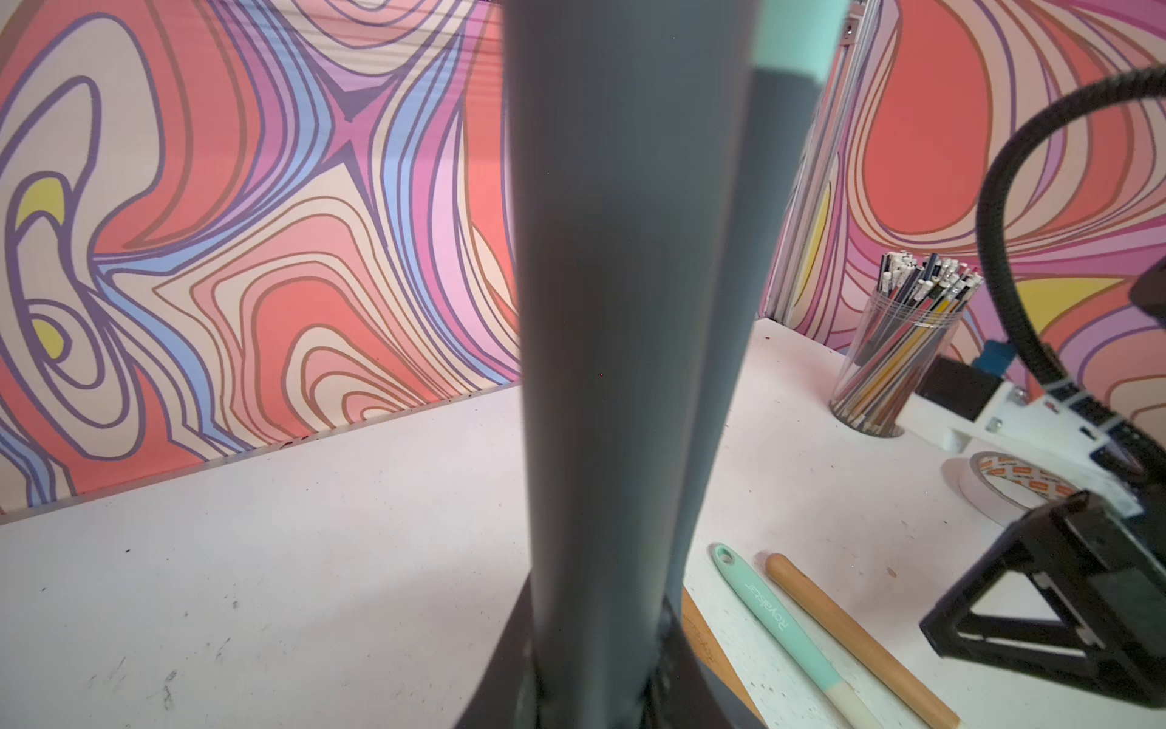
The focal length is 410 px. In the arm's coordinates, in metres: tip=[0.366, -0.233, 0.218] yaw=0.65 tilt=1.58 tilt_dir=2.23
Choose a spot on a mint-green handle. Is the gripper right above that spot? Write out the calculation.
Mint-green handle: at (755, 593)
Where the gripper would land: below the picture
Error right in the picture: about 0.141 m
Error up in the picture: about 0.141 m
Picture right, in the arm's axes = (cos(yaw), sin(yaw)) = (cos(0.65), sin(0.65)) = (0.796, 0.605)
Picture up, in the arm's axes = (-sin(yaw), cos(yaw)) = (-0.605, 0.796)
Move = error right * picture right + error up * picture up = 0.141 * (0.796, 0.605) + 0.141 * (-0.605, 0.796) = (0.027, 0.198) m
Target = tip + move = (0.366, -0.233) + (0.027, 0.198) = (0.393, -0.035) m
Distance to move = sqrt(0.027^2 + 0.198^2) = 0.200 m
Lined up (within 0.02 m)? 0.200 >= 0.02, so no
